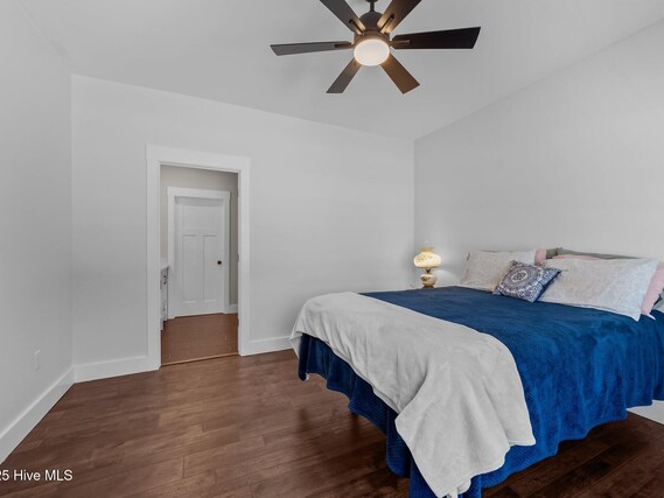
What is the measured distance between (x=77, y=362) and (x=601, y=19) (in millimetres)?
4977

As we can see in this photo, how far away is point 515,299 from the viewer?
2.33 metres

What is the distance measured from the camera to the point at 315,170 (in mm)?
3801

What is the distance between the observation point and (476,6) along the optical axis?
194 cm

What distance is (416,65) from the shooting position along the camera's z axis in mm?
2623

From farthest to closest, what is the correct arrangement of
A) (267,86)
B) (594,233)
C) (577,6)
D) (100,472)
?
1. (267,86)
2. (594,233)
3. (577,6)
4. (100,472)

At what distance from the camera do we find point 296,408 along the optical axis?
2.23 metres

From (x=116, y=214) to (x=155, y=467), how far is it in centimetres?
223

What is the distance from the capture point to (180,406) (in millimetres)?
2291

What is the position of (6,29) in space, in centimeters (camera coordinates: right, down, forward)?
(-194, -131, 186)

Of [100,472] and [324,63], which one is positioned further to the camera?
[324,63]

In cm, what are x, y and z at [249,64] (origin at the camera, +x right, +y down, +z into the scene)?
(-72, -160, 265)

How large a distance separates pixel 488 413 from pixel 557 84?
303cm

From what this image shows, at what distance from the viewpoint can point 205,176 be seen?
17.0ft

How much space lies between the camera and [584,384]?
4.91 feet

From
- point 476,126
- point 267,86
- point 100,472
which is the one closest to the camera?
point 100,472

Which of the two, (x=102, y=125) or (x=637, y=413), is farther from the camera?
(x=102, y=125)

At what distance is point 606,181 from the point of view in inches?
94.2

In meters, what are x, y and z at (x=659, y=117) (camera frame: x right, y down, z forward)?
(2.36, -0.95, 2.11)

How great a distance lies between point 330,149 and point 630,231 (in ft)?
10.0

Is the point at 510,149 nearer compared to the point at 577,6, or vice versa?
the point at 577,6

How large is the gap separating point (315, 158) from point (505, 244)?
7.94 feet

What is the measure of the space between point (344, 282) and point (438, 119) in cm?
239
